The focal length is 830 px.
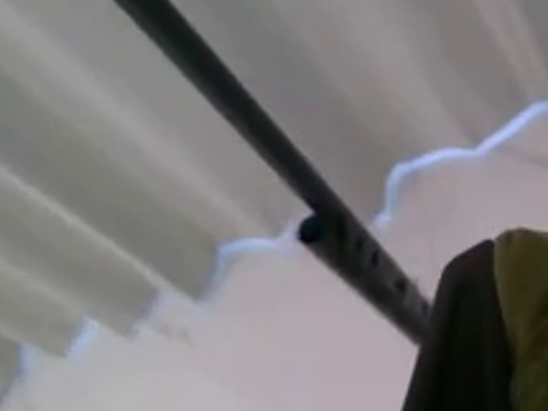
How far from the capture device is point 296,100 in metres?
1.368

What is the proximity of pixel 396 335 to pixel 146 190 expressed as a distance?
1.729 ft

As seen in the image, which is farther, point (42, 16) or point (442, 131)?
point (442, 131)

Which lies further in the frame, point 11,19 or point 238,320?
point 238,320

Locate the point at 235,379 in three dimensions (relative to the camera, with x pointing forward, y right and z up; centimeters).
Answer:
(152.0, -6.2, -31.8)

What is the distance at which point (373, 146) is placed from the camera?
4.927 feet

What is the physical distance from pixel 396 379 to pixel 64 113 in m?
0.679

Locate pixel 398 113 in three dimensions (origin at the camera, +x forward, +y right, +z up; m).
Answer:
(1.449, 0.225, 0.159)

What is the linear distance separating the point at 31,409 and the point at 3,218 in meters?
0.473

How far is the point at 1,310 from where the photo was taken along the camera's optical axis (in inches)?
66.16

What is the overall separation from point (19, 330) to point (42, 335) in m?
0.047

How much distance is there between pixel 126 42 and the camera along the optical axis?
4.124ft

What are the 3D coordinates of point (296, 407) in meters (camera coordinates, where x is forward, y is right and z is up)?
(1.415, 0.044, -0.349)

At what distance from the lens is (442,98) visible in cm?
140.4

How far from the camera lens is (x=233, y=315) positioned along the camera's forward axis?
1605 millimetres

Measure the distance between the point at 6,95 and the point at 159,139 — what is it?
231mm

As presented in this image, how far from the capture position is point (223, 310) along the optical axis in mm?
1629

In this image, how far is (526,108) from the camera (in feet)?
4.702

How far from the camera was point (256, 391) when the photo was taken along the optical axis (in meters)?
1.480

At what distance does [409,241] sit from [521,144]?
26.7 cm
